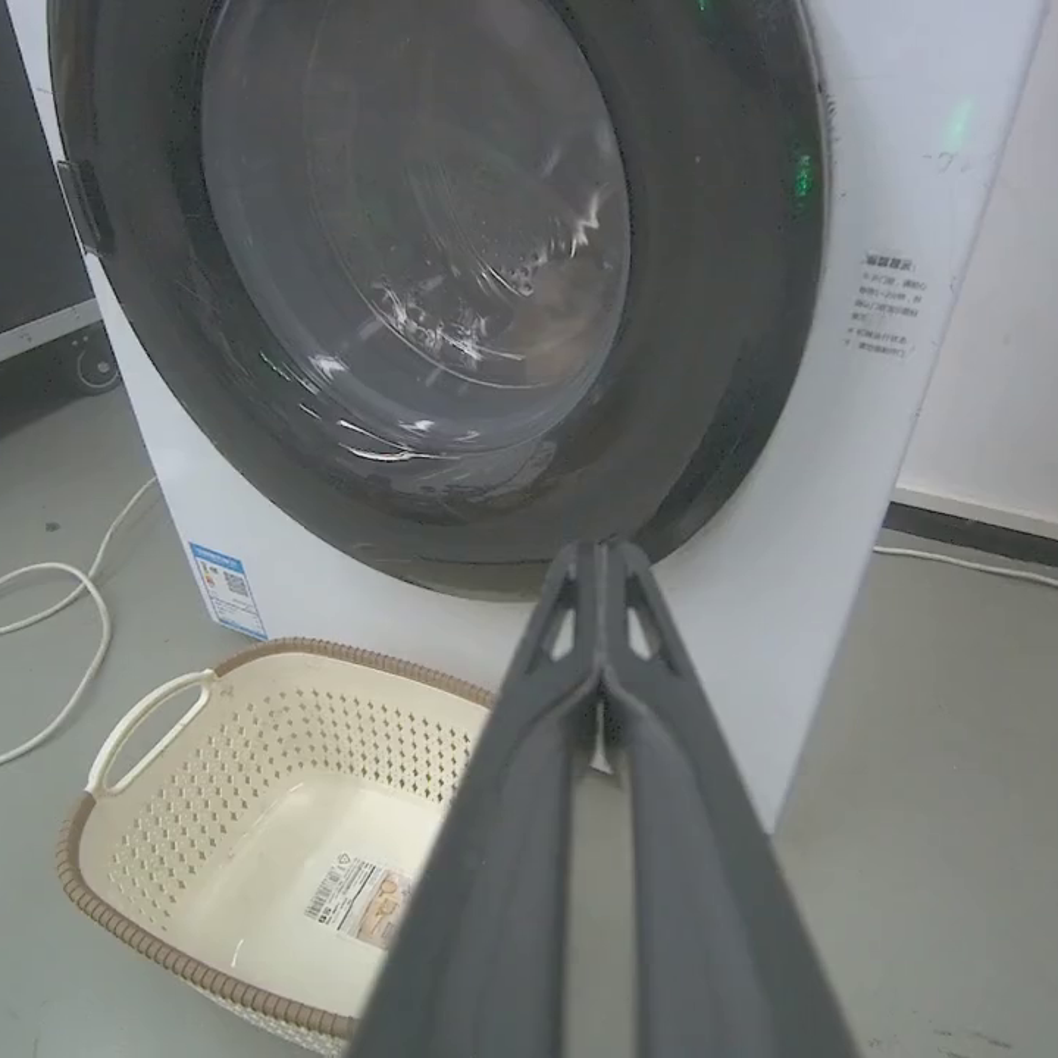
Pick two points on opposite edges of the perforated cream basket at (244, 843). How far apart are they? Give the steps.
Real span ≈ 25.2 cm
Edges: (186, 980), (330, 644)
Span in pixels = √((330 - 186)² + (980 - 644)²) = 366 px
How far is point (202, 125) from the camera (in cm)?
44.6
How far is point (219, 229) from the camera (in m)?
0.483
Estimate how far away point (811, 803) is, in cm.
65.3
